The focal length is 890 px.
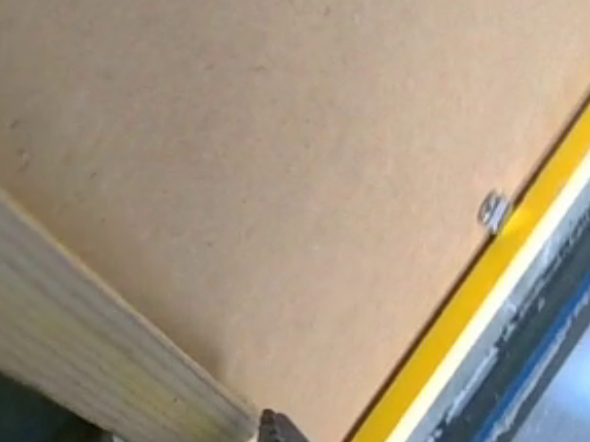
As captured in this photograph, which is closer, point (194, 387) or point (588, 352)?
point (194, 387)

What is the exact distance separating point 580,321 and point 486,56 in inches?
10.83

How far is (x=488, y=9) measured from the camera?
17.4 centimetres

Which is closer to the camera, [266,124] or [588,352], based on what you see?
[266,124]

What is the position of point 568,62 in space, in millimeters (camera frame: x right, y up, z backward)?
(63, 36, -219)

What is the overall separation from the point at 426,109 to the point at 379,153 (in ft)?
0.046

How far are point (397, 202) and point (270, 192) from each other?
4.4 cm

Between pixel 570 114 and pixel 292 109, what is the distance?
0.405 feet

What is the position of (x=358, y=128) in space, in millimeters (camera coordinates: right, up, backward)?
(10, 15, -156)

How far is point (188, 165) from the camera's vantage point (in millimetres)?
125

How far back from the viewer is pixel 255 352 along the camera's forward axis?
0.548 ft

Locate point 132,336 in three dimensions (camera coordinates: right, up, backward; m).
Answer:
(-0.022, -0.016, -0.118)

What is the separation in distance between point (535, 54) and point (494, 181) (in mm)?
31

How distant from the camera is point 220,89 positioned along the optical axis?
122 mm

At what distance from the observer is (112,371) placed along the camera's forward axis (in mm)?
119

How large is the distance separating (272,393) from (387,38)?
0.244ft

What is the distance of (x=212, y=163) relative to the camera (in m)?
0.129

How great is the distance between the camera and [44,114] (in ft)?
0.330

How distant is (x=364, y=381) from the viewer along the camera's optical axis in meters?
0.215

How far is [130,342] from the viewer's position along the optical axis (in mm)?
119
